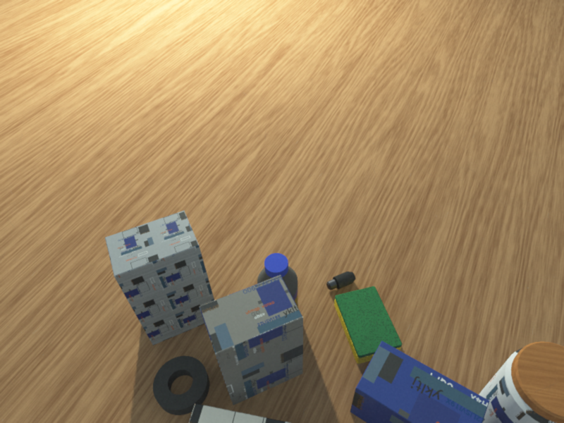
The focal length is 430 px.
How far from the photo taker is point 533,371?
435mm

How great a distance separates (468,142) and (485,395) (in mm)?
547

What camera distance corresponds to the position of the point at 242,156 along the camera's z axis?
883mm

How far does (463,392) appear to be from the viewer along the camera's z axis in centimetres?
47.4

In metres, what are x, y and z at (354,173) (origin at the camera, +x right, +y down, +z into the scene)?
(0.140, -0.073, 0.836)

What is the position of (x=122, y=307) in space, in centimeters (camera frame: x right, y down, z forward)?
(-24.2, 14.5, 65.3)

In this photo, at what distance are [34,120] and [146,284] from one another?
2.279 feet

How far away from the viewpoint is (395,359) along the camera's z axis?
0.502m

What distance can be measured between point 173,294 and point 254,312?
0.445 ft

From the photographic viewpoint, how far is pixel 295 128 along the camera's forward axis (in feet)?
3.085

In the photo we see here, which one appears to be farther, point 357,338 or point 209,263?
point 209,263

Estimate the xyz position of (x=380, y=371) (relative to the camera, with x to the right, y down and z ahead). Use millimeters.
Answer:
(112, 183, 492)

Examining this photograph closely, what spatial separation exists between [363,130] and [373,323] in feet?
1.552

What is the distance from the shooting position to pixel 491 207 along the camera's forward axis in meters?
0.765

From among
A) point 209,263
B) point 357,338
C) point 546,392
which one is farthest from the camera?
point 209,263

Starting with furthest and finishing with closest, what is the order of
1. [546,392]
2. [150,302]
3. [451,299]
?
[451,299], [150,302], [546,392]

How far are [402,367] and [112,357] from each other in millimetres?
389

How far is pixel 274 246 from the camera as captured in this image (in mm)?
722

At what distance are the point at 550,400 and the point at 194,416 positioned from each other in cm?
37.6

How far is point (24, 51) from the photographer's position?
1.230 metres

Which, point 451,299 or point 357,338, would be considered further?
point 451,299

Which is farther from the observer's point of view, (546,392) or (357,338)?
(357,338)

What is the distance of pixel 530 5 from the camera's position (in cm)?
132.4
